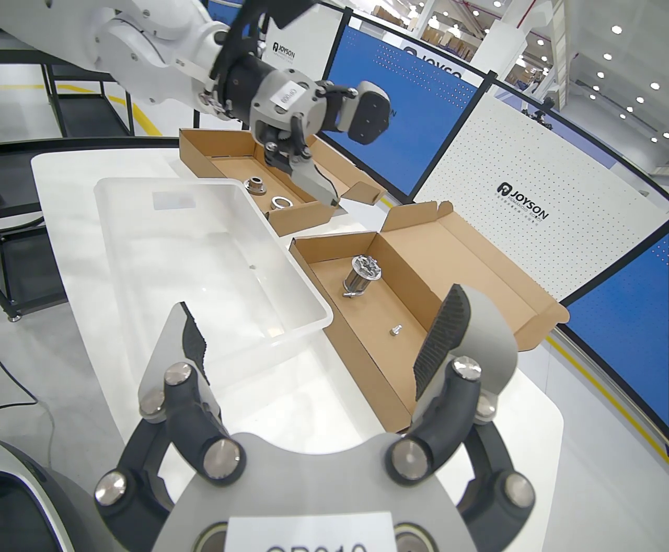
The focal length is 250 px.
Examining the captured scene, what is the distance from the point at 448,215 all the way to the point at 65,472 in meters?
1.168

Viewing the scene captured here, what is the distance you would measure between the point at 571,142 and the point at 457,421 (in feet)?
7.350

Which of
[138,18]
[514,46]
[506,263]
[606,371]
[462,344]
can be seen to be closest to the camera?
[462,344]

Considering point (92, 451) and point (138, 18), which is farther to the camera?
point (92, 451)

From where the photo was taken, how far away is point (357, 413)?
321 mm

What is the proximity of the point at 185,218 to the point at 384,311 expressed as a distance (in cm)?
38.1

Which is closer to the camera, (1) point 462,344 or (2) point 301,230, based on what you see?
(1) point 462,344

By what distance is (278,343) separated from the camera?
0.263m

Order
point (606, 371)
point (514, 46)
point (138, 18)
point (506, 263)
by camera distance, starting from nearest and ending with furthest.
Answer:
point (138, 18)
point (506, 263)
point (606, 371)
point (514, 46)

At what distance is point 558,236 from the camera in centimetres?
159.5

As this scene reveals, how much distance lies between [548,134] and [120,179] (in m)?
2.188

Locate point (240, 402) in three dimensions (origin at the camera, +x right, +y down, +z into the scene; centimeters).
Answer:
(-9.8, 14.4, 28.2)

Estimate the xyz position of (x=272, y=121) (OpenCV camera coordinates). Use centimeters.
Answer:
(-5.0, -13.3, 22.1)

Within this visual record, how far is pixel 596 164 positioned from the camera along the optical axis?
139.7 cm

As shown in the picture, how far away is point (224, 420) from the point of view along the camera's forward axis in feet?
0.868

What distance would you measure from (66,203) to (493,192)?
2.188 m

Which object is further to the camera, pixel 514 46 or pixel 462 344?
pixel 514 46

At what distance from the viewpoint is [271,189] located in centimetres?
60.4

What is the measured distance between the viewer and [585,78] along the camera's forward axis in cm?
370.7

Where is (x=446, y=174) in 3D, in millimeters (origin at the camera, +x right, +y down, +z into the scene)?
(925, -769, 1977)

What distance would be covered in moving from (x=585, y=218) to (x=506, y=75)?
3.741 metres

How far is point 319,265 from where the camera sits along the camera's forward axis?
0.494 m

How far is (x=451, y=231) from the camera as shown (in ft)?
1.992
